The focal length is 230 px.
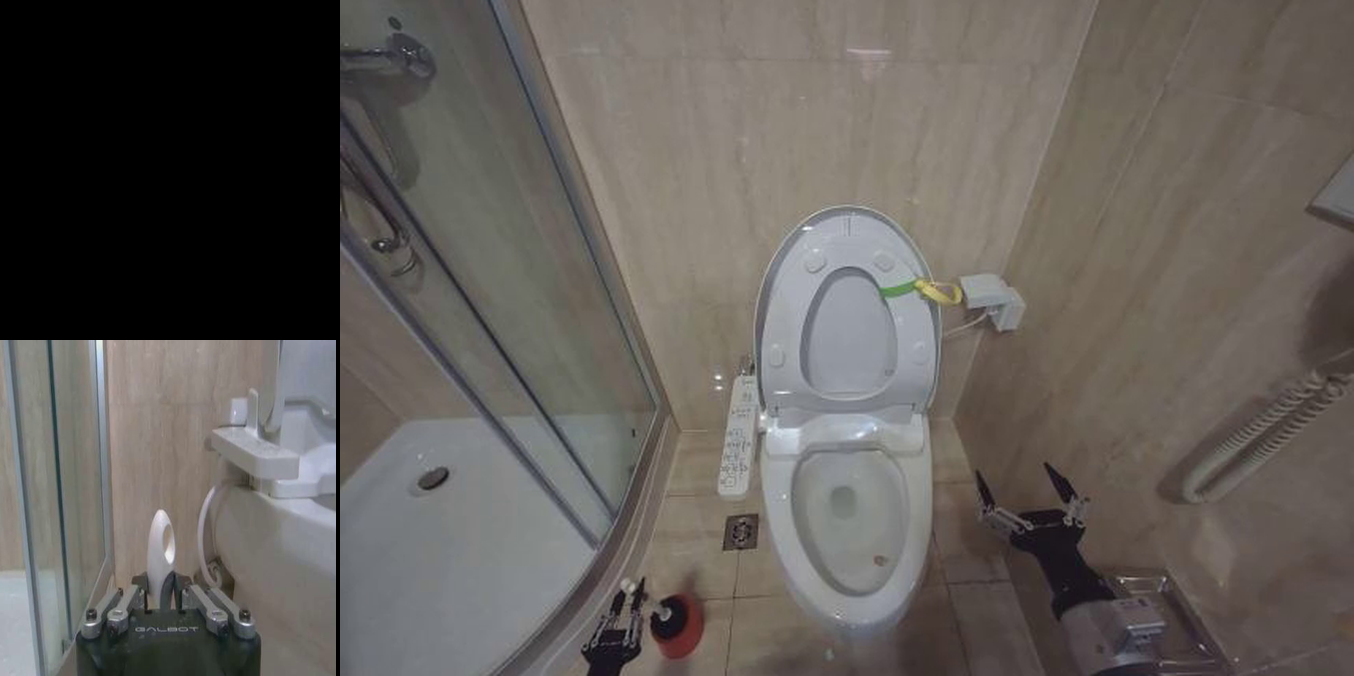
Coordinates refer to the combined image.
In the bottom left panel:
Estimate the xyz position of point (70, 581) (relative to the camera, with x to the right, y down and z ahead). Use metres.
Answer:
(-0.196, 0.111, 0.444)

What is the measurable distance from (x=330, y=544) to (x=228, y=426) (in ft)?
1.302

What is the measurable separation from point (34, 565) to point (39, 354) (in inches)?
10.29

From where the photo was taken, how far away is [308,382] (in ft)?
1.583

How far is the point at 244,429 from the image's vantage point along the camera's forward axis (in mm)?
590

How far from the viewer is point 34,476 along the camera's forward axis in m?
0.354

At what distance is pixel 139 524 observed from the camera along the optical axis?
81.3 cm

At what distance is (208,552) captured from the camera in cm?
79.6

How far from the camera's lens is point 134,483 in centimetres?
81.1

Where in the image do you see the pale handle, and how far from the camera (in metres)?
[162,540], 0.193 metres

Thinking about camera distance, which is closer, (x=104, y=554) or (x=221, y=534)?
(x=221, y=534)

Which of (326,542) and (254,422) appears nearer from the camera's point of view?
(326,542)

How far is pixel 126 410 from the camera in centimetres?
79.6

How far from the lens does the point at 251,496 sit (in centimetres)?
51.3

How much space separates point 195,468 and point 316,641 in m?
0.521

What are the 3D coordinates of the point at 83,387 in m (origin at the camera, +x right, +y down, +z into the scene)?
(-0.232, -0.246, 0.609)

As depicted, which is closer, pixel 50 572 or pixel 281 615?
pixel 50 572

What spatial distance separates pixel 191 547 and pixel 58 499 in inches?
21.32
